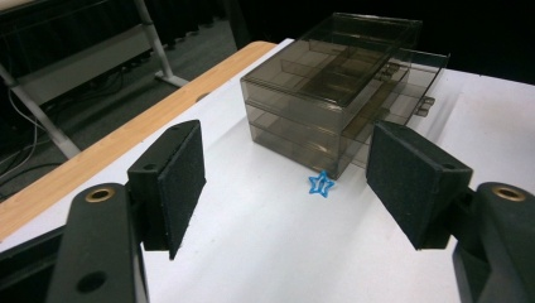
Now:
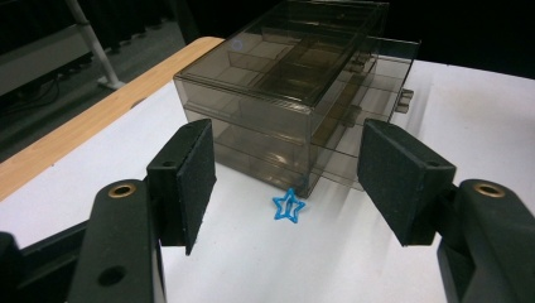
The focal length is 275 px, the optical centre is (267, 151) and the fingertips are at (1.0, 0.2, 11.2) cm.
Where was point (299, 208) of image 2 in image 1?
[329, 186]
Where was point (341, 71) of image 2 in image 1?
[371, 79]
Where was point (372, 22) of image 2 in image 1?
[406, 36]
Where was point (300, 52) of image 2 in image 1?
[341, 61]
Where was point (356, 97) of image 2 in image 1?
[386, 101]
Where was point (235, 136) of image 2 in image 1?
[283, 127]
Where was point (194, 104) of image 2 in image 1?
[253, 100]
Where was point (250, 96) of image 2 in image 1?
[296, 97]
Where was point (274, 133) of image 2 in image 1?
[314, 126]
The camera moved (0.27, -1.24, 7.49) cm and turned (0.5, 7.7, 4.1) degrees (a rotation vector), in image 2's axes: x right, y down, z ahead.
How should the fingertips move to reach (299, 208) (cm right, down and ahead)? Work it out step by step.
Match in image 1: (329, 186)
Lens distortion: small
Corrected for the turn = (329, 186) rotated by (-0.5, -7.7, -4.1) degrees = (294, 185)
Parallax in y = 185 - 208 = -23 px
Pixels from centre = 185 - 151 = 34 px
Depth = (focal length · move down - pixels from centre · move ahead) / parallax = (275 · (-1.24) - 34 · 7.49) / (-23) = (-341 - 254.66) / (-23) = -595.66 / (-23) = 25.9 cm
Right of the camera = (x - centre x) · depth / focal length = (299 - 267) · 25.9 / 275 = 3.0 cm
Down from the camera = (y - centre y) · depth / focal length = (208 - 151) · 25.9 / 275 = 5.4 cm
Offset = (right, down, depth) - fingertips = (3.0, 5.4, 25.9) - (1.0, 0.2, 11.2) = (2.0, 5.2, 14.7) cm
Between the fingers? no
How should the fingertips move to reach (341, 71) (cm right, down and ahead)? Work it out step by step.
Match in image 1: (371, 79)
Lens distortion: small
Corrected for the turn = (371, 79) rotated by (-0.5, -7.7, -4.1) degrees = (325, 79)
Parallax in x = 325 - 341 = -16 px
Pixels from centre = 325 - 267 = 58 px
Depth = (focal length · move right - pixels from centre · move ahead) / parallax = (275 · 0.27 - 58 · 7.49) / (-16) = (74.25 - 434.42) / (-16) = -360.17 / (-16) = 22.5 cm
Right of the camera = (x - centre x) · depth / focal length = (341 - 267) · 22.5 / 275 = 6.1 cm
Down from the camera = (y - centre y) · depth / focal length = (71 - 151) · 22.5 / 275 = -6.5 cm
Offset = (right, down, depth) - fingertips = (6.1, -6.5, 22.5) - (1.0, 0.2, 11.2) = (5.1, -6.7, 11.3) cm
Between the fingers? no
